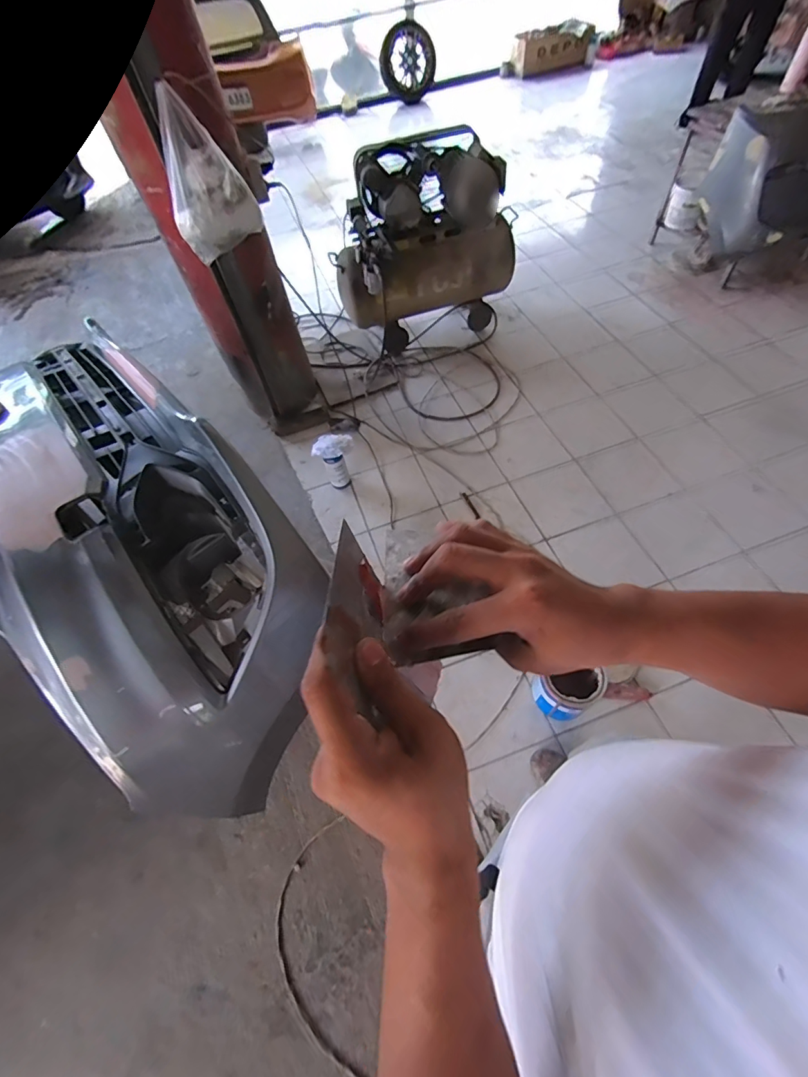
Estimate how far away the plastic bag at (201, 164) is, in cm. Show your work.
Opposite edges: (156, 83), (257, 233)
Physical span ~ 55.7 cm
Span in the image = sqrt((257 - 156)**2 + (233 - 83)**2) = 181 px
Focal length ~ 450 px
Distance = focal length * physical span / span in the image = 450 * 55.7 / 181 = 138.5 cm
